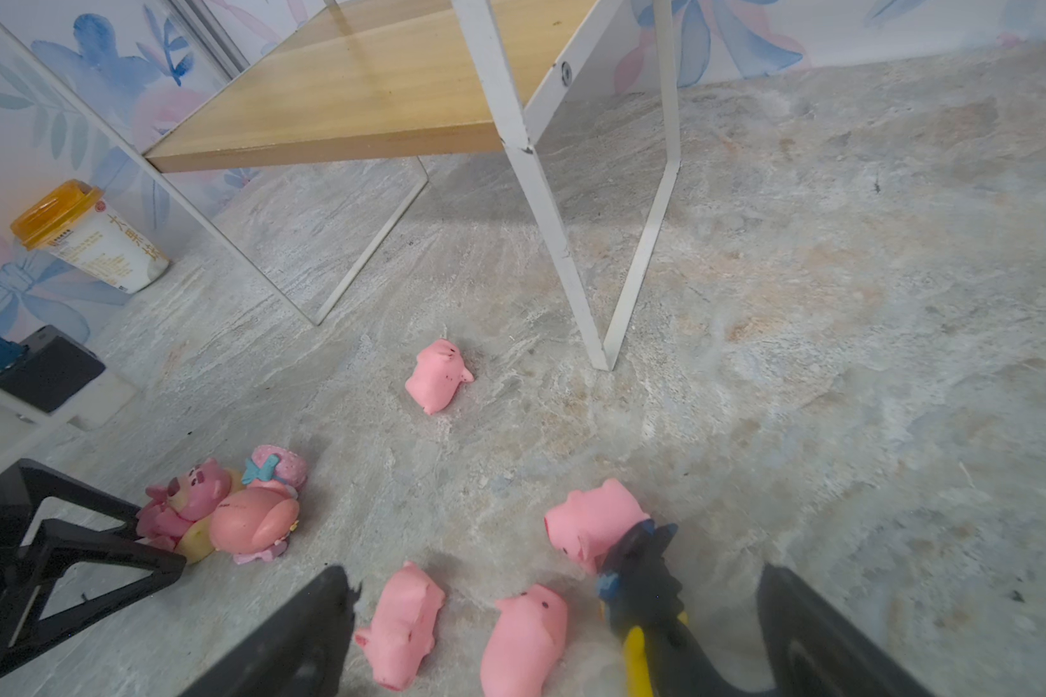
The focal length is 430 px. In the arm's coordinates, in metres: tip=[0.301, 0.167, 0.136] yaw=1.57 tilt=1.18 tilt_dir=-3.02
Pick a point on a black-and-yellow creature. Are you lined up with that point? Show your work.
Black-and-yellow creature: pixel (644, 606)
Where the gripper would land, going straight down: (630, 647)
Gap right in the picture ~ 0.007 m
Gap up in the picture ~ 0.012 m
Picture right, in the arm's axes = (cos(yaw), sin(yaw)) = (cos(1.57), sin(1.57)) = (0.001, 1.000)
Picture up, in the arm's axes = (-sin(yaw), cos(yaw)) = (-1.000, 0.001)
Move = gap right * picture right + gap up * picture up = 0.007 * (0.001, 1.000) + 0.012 * (-1.000, 0.001) = (-0.012, 0.007) m
Target = tip + move = (0.301, 0.167) + (-0.012, 0.007) = (0.289, 0.174) m
Length of the move = sqrt((-0.012)**2 + 0.007**2) = 0.014 m
Lined up (within 0.02 m)? 0.014 < 0.02, so yes
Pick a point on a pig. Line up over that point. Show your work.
Pig: pixel (400, 625)
Where the gripper would land, going straight down: (630, 647)
Gap right in the picture ~ -0.108 m
Gap up in the picture ~ 0.012 m
Picture right, in the arm's axes = (cos(yaw), sin(yaw)) = (cos(1.57), sin(1.57)) = (0.001, 1.000)
Picture up, in the arm's axes = (-sin(yaw), cos(yaw)) = (-1.000, 0.001)
Move = gap right * picture right + gap up * picture up = -0.108 * (0.001, 1.000) + 0.012 * (-1.000, 0.001) = (-0.012, -0.108) m
Target = tip + move = (0.301, 0.167) + (-0.012, -0.108) = (0.289, 0.059) m
Length of the move = sqrt((-0.012)**2 + (-0.108)**2) = 0.109 m
Lined up already (within 0.02 m)? 0.109 >= 0.02, so no
